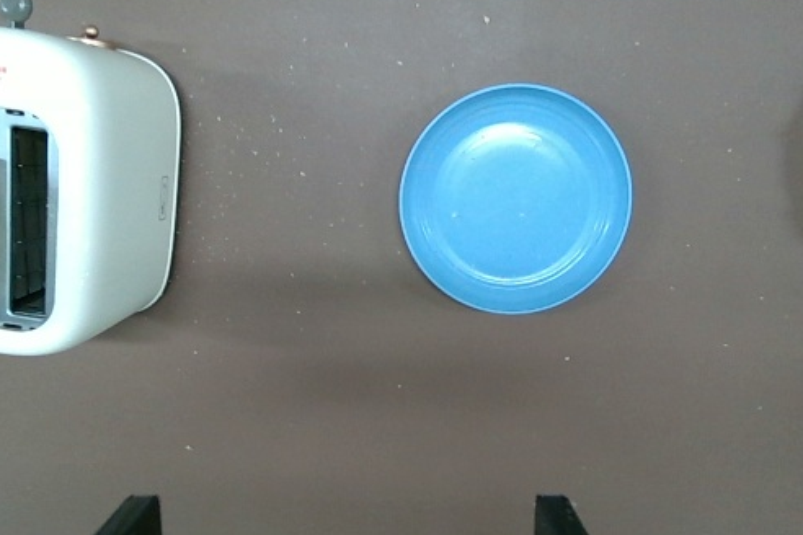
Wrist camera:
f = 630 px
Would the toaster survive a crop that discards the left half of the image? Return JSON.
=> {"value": "no"}
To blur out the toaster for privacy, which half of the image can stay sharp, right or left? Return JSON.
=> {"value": "right"}
